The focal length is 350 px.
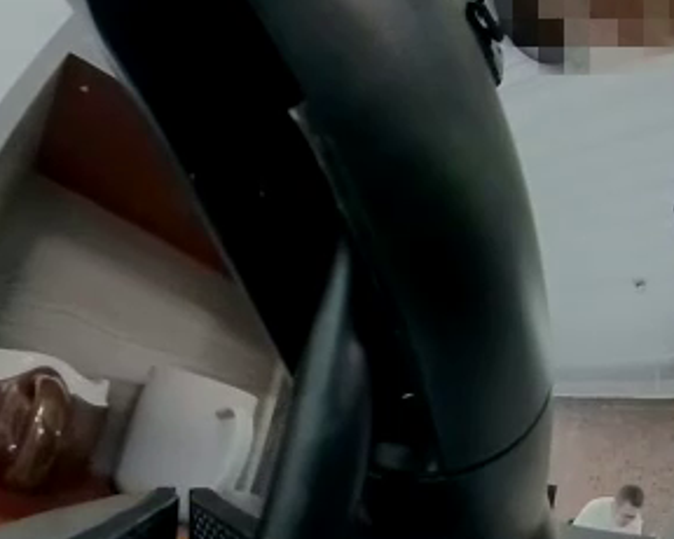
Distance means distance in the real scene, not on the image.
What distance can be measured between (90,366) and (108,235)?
0.343 ft

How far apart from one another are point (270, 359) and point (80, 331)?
0.19 meters

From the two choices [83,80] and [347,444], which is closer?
[347,444]

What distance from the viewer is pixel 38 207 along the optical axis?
0.19 m

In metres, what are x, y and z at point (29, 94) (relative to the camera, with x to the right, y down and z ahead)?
(-0.114, -0.078, 0.100)

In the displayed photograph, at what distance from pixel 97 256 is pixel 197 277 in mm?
92

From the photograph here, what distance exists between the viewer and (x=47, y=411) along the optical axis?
90 mm

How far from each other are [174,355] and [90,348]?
0.07 meters

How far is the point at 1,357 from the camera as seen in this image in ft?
0.36

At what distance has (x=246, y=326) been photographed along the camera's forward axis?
33.2 centimetres

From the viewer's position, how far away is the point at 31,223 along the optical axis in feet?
0.60

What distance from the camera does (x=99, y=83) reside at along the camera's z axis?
136 mm

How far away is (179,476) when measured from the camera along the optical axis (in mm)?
177

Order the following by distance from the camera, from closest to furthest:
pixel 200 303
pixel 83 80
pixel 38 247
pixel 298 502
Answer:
pixel 298 502 < pixel 83 80 < pixel 38 247 < pixel 200 303

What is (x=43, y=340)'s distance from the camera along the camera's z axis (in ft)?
0.59

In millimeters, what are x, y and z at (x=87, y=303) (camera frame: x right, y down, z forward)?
(-178, 22, 213)

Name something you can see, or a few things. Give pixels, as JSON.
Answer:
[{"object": "brown jar", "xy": [17, 425]}]
